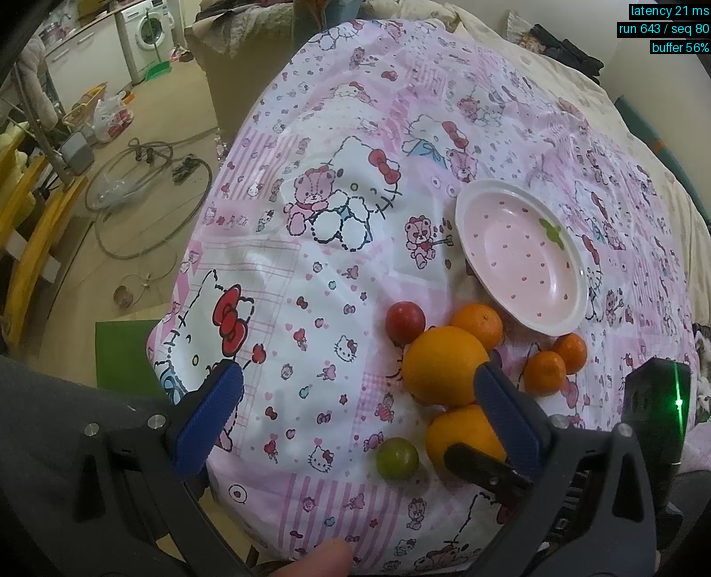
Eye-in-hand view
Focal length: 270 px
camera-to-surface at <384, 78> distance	0.35 m
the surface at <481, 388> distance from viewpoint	0.10 m
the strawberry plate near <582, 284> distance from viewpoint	0.25 m
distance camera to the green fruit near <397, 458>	0.15 m
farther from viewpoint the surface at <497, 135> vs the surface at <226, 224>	The surface at <497, 135>
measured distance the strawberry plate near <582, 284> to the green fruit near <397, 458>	0.29 m
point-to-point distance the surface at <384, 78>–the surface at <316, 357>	0.42 m
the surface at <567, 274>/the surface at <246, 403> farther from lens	The surface at <567, 274>
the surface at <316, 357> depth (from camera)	0.18 m
